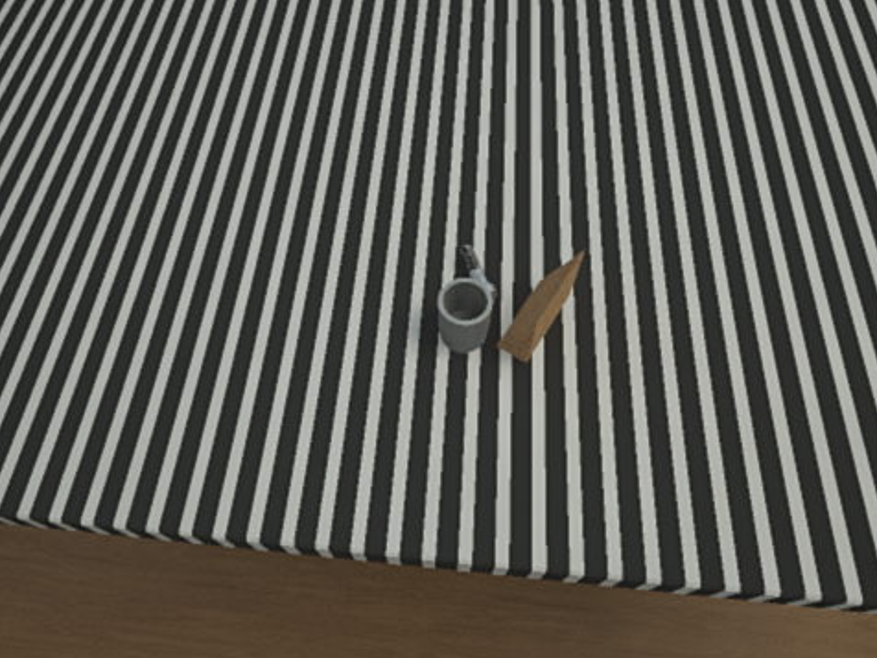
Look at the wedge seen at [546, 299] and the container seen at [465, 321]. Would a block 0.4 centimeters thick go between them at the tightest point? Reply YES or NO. YES
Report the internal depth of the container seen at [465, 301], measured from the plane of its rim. ~3.5 centimeters
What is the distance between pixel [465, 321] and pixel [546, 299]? ~5.2 centimeters
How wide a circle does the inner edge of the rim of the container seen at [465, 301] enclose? ~2.8 centimeters
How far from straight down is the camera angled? ~28 degrees
